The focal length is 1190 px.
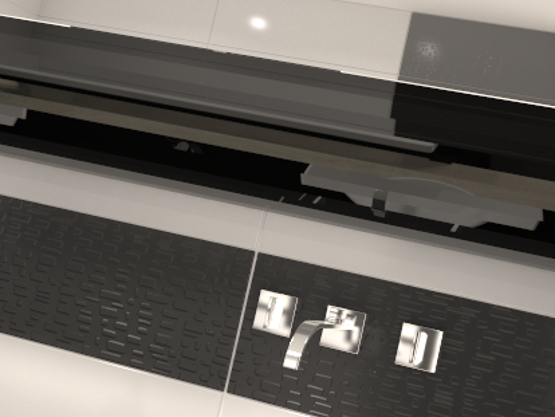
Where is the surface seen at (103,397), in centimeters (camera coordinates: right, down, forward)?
(-34, 37, 241)

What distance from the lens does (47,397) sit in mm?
2453

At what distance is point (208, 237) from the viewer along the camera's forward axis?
2.37 m

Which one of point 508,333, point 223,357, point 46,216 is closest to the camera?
point 508,333

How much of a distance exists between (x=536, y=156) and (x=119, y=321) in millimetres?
942

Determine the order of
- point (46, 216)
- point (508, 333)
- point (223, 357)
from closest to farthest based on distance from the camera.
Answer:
1. point (508, 333)
2. point (223, 357)
3. point (46, 216)

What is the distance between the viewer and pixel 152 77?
2170 millimetres

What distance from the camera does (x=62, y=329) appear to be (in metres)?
2.46

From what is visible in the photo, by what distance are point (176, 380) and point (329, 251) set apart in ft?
1.31

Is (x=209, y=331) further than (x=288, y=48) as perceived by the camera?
Yes

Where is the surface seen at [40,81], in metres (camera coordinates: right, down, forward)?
(-0.45, -0.24, 2.26)

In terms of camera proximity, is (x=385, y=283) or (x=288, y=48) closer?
(x=288, y=48)

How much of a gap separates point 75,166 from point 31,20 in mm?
313

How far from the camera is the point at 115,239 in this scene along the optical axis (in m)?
2.44

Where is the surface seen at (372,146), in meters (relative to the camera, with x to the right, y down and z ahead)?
(0.16, -0.11, 2.03)

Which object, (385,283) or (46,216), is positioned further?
(46,216)

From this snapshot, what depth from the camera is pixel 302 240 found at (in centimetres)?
231

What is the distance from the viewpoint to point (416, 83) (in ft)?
6.53

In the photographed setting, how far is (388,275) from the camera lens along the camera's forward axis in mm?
2239

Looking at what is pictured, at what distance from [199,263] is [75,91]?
418 millimetres

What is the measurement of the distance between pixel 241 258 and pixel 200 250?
9 cm

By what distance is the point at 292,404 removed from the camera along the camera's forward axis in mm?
2277

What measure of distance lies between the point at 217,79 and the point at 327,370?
588 mm
